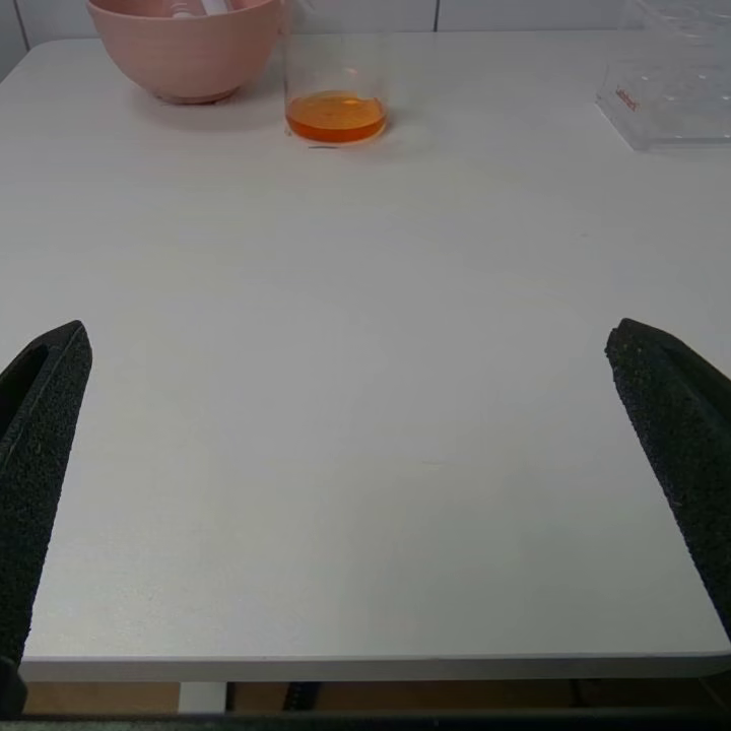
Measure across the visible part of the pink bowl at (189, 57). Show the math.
Physical size: about 12.0 cm
Edge pixels: (108, 51), (271, 51)
Size in pixels = 271 - 108 = 163 px
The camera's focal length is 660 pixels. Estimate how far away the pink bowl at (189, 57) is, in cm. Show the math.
Depth = focal length * physical size / size in pixels = 660 * 12.0 / 163 = 48.6 cm
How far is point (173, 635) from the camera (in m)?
0.218
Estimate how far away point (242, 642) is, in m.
0.216
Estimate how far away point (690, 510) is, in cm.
9.6
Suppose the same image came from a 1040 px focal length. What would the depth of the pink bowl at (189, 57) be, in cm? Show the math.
Depth = focal length * physical size / size in pixels = 1040 * 12.0 / 163 = 76.6 cm
